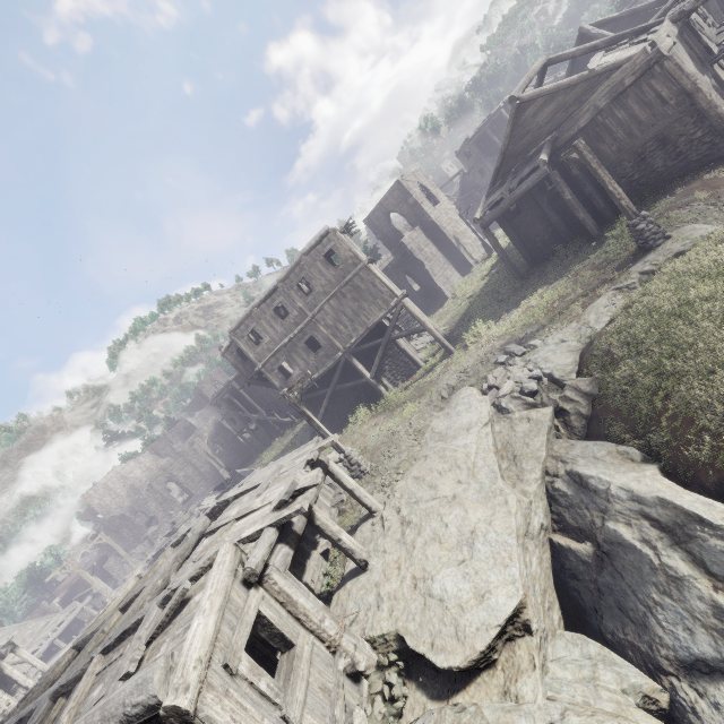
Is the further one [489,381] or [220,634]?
[489,381]

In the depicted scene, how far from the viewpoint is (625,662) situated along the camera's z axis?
249 inches

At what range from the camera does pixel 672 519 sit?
20.4 ft

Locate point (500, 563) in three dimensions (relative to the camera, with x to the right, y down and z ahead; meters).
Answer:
(2.63, 3.84, 6.88)

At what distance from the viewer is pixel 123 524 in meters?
52.3

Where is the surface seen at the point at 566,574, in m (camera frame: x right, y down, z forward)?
(4.55, 4.72, 8.06)

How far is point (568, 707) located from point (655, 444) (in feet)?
17.4

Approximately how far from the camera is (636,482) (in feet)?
23.3

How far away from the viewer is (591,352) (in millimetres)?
11578

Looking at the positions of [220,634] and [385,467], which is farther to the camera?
[385,467]

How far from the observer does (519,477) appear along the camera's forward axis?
31.5ft

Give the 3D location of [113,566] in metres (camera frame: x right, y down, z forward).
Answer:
(-29.35, 24.13, 42.78)

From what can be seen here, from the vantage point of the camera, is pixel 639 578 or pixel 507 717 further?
pixel 639 578

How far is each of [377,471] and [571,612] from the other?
24.7 feet

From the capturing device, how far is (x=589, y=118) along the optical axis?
17016mm

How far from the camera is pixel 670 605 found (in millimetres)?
5980

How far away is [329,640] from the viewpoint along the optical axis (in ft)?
22.3

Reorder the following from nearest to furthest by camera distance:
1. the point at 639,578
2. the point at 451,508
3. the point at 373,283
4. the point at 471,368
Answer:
1. the point at 639,578
2. the point at 451,508
3. the point at 471,368
4. the point at 373,283

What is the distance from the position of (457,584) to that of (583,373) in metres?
8.20

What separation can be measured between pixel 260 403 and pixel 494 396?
3788 cm

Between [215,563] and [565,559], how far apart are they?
7.40 m

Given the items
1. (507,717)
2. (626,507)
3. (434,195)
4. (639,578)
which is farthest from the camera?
(434,195)

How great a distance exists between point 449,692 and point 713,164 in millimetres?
21353
